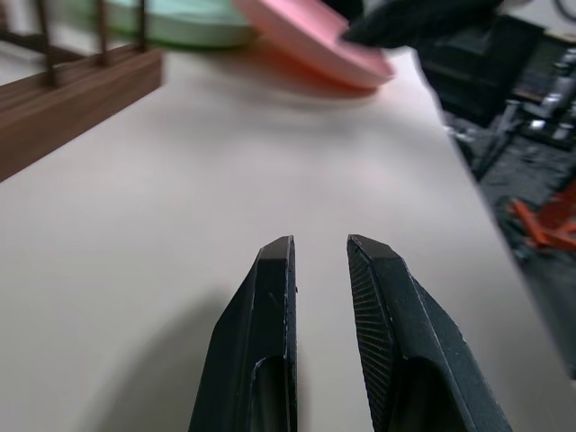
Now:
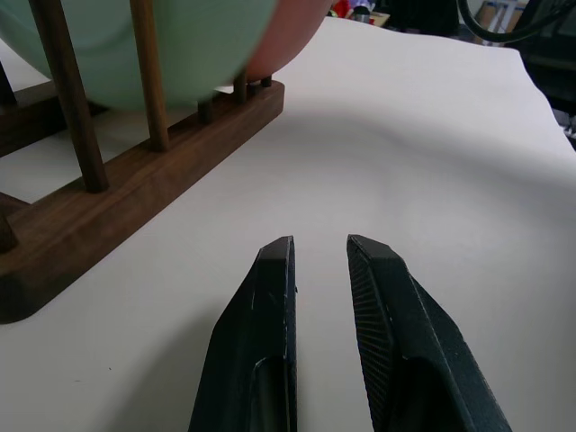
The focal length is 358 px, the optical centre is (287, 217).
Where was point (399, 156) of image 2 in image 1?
[290, 141]
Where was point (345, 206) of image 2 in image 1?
[224, 194]
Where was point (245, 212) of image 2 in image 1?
[97, 200]
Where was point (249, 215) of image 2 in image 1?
[103, 203]
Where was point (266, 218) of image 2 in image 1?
[125, 206]
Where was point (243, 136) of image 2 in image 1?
[110, 108]
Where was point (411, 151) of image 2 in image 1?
[304, 137]
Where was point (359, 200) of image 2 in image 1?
[241, 187]
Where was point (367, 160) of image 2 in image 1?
[256, 144]
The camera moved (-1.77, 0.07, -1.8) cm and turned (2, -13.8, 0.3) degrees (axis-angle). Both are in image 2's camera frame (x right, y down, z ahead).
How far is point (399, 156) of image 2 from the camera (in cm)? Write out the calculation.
Match in image 1: (290, 141)
Lens distortion: small
Without the rotation = (290, 141) rotated by (-2, 13.8, -0.3) degrees = (377, 152)
Disparity in x = 377 - 399 = -22 px
Pixels from centre = 377 - 287 = 90 px
Depth = (focal length * move right - pixels from centre * move ahead) / disparity = (358 * (-1.77) - 90 * (-1.8)) / (-22) = (-633.66 - (-162)) / (-22) = -471.66 / (-22) = 21.4 cm
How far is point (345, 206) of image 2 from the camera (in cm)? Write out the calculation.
Match in image 1: (224, 194)
Lens distortion: small
Without the rotation = (224, 194) rotated by (-2, 13.8, -0.3) degrees = (311, 207)
Disparity in x = 311 - 345 = -34 px
Pixels from centre = 311 - 287 = 24 px
Depth = (focal length * move right - pixels from centre * move ahead) / disparity = (358 * (-1.77) - 24 * (-1.8)) / (-34) = (-633.66 - (-43.2)) / (-34) = -590.46 / (-34) = 17.4 cm
